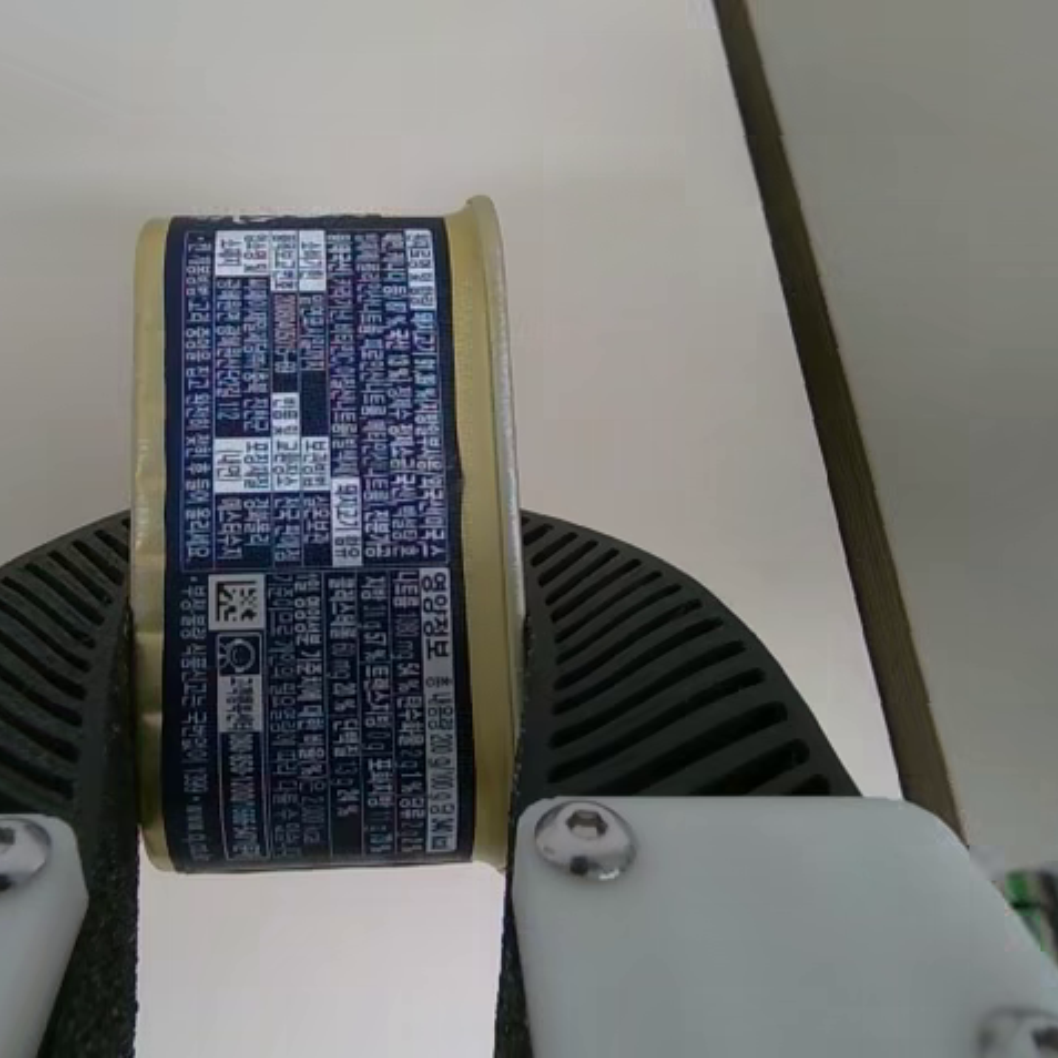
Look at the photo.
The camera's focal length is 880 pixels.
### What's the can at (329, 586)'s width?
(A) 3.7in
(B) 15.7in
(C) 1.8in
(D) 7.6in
(C)

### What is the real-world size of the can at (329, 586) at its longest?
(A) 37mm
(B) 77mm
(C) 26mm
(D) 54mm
(B)

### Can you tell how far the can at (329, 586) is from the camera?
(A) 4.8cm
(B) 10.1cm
(B)

